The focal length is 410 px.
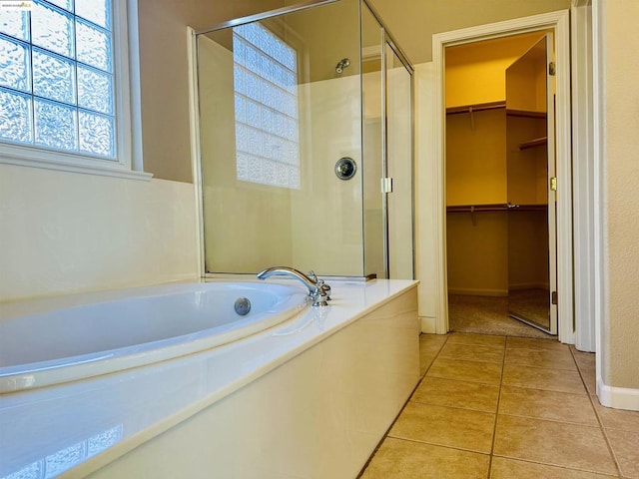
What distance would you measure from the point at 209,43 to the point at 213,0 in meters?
0.33

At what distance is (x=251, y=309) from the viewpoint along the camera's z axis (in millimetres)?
1668

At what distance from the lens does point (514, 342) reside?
250 cm

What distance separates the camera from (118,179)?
68.1 inches

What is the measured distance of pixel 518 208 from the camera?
371cm

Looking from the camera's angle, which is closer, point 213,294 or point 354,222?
point 213,294

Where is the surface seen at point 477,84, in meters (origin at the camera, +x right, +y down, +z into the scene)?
(1.56, -1.53, 4.00)

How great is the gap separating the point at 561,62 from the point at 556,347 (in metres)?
1.66

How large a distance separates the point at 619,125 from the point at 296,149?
1770mm

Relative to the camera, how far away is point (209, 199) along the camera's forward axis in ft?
7.55

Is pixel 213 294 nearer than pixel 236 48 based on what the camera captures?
Yes

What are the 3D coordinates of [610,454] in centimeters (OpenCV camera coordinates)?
(90, 66, 125)

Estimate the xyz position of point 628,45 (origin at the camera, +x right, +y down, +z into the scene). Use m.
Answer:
(1.14, -0.71, 1.50)

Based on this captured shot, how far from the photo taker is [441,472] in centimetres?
120

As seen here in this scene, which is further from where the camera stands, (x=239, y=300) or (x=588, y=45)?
(x=588, y=45)

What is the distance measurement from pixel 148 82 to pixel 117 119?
25 centimetres

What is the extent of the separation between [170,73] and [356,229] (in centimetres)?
131

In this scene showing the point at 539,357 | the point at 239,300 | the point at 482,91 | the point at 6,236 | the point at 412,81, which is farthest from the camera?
the point at 482,91

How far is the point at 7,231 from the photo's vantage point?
53.2 inches

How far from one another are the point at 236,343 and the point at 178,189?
145 centimetres

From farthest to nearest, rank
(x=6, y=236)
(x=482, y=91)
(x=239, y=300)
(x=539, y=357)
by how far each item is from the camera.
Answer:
(x=482, y=91) → (x=539, y=357) → (x=239, y=300) → (x=6, y=236)

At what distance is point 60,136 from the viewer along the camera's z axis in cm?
158

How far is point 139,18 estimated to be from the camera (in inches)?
72.8
